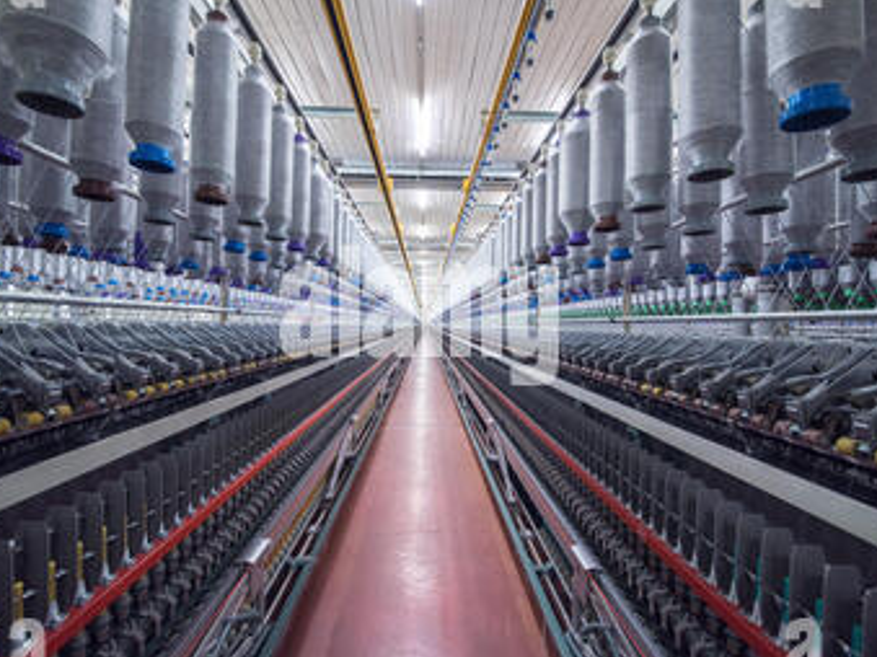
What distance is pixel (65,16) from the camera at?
0.58 m
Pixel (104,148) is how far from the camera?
0.82 m
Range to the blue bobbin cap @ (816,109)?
0.59 m
